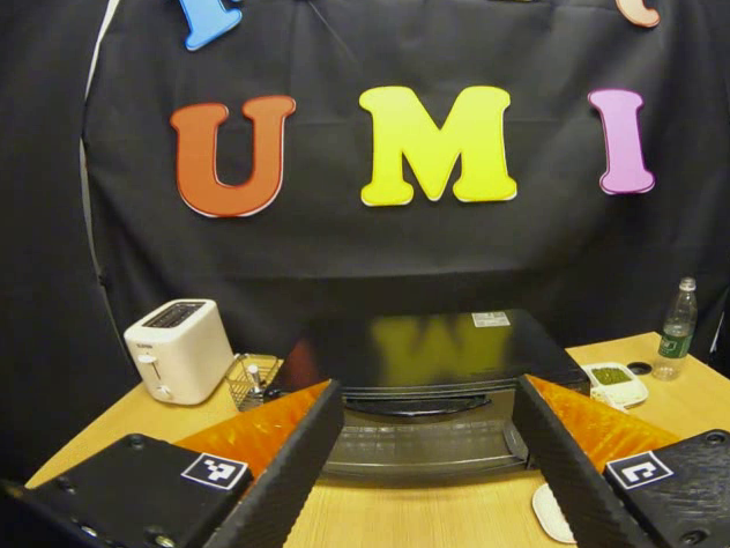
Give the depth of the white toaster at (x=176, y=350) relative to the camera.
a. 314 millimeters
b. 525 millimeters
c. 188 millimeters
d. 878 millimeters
b
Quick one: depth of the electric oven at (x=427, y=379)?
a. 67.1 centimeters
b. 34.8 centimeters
b
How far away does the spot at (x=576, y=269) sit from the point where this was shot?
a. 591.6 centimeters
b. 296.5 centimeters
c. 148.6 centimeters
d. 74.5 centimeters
d
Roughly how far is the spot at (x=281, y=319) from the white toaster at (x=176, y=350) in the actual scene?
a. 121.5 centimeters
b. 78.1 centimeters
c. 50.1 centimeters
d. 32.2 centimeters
d
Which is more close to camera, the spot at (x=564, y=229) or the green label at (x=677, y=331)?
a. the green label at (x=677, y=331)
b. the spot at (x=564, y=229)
a
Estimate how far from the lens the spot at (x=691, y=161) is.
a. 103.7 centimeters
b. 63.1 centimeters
b
